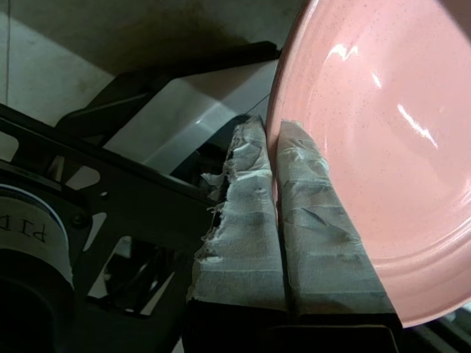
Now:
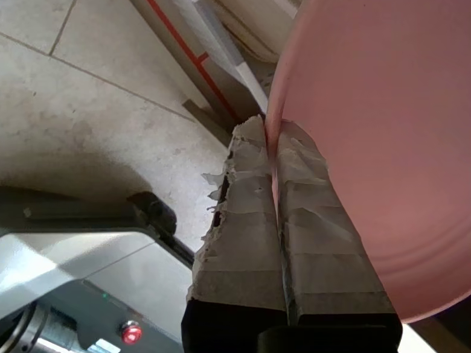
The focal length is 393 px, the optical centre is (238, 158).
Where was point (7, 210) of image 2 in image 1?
[163, 66]
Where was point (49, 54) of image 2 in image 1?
out of view
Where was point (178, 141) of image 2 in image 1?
[283, 2]
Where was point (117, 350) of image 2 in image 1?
hidden
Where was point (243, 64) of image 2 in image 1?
out of view
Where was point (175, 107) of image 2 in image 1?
out of view
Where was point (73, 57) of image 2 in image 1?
out of view
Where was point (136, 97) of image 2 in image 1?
out of view
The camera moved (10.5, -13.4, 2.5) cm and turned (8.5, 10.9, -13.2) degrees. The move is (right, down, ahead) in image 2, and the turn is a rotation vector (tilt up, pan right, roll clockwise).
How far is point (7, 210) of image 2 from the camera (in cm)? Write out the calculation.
In image 1: (163, 66)
Lens distortion: small
With the camera's turn undone = (163, 66) rotated by (-8.5, -10.9, 13.2) degrees = (103, 99)
Disparity in y = 99 − 210 = -111 px
Pixels from centre = 99 − 158 = -59 px
Depth = (focal length × move down − pixels from centre × move ahead) ÷ disparity = (393 × (-13.4) − (-59) × 2.5) ÷ (-111) = (-5266.2 − (-147.5)) ÷ (-111) = -5118.7 ÷ (-111) = 46.1 cm
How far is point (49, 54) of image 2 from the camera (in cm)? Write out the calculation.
In image 1: out of view, so can't triangulate
Estimated depth ≈ 57.3 cm
